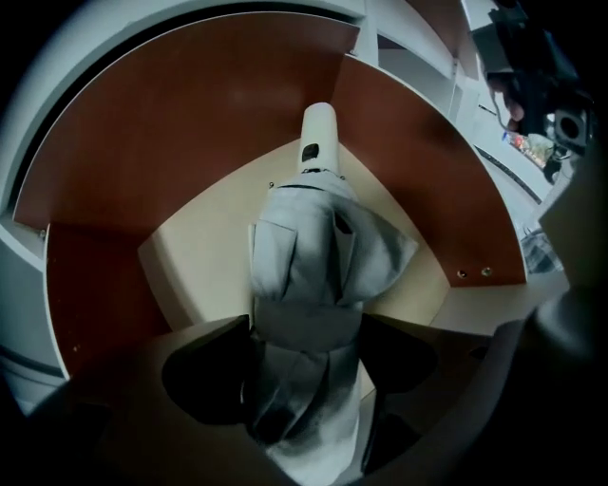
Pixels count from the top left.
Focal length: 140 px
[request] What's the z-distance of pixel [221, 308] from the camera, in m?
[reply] Its depth is about 0.115 metres.
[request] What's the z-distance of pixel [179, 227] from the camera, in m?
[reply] Its depth is about 0.128 metres.
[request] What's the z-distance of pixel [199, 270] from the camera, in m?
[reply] Its depth is about 0.120 metres.
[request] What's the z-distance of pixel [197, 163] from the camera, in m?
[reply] Its depth is about 0.111 metres.
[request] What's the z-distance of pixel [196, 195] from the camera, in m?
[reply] Its depth is about 0.136 metres.
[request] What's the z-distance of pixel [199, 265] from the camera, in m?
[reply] Its depth is about 0.121 metres.
